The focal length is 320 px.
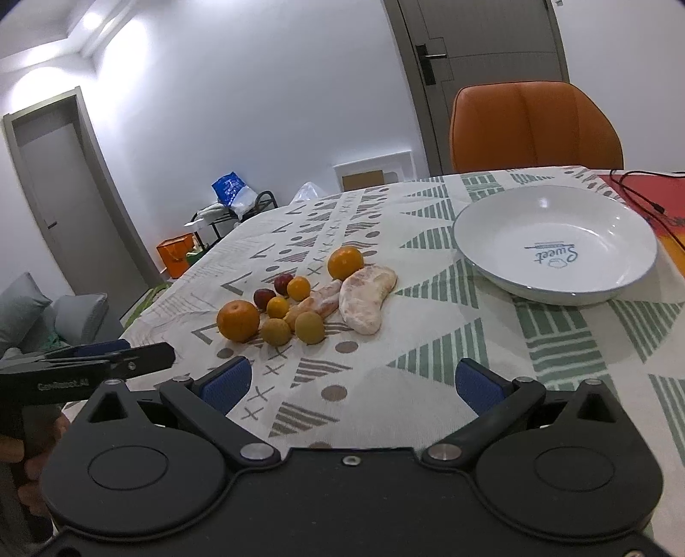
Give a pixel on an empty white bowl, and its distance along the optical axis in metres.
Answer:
(552,240), 0.278 metres

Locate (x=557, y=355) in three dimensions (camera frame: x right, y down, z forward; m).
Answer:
(0.140, 0.049, 0.181)

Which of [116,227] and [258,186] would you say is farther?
[116,227]

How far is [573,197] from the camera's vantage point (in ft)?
0.94

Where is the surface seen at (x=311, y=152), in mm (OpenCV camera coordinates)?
(-239, -761, 1751)

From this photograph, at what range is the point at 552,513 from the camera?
33mm

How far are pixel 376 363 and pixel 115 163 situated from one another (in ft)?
9.50

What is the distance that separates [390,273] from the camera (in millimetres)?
306

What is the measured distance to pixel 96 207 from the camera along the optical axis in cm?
198.1

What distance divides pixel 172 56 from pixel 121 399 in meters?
2.39

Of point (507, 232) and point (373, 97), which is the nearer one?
point (507, 232)

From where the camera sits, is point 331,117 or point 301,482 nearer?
point 301,482

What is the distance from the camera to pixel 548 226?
296 millimetres

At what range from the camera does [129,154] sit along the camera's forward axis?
2003mm

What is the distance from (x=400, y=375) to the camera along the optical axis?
21.2 centimetres

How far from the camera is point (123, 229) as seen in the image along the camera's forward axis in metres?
2.20

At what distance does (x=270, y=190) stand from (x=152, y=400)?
2037 millimetres

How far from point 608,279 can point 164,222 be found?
282.2cm
